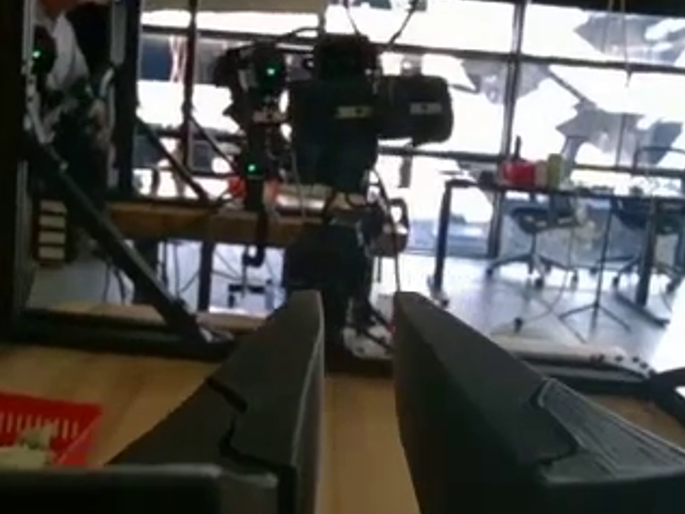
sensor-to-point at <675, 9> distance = 4.20 m
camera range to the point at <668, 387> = 0.78 m
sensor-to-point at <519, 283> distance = 4.48 m
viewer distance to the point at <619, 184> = 4.38 m
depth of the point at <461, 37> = 4.30 m
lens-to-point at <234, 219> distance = 1.74 m
